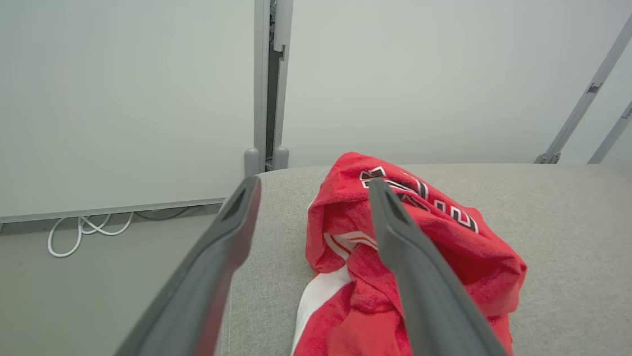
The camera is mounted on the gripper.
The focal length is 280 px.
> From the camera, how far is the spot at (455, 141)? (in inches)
It's roughly 35.9 in from the lens.
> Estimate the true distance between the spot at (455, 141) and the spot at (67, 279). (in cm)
~114.9 cm
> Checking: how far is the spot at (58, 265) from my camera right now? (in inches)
25.7 in from the camera.
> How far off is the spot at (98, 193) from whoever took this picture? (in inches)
Estimated at 27.0 in.
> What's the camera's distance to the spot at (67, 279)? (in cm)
Close to 62.9 cm.
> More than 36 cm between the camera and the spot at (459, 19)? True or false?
true
